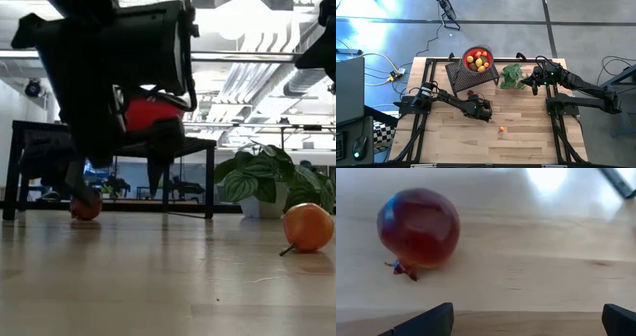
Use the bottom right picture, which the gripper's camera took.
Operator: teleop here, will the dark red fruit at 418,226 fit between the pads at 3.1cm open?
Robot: No.
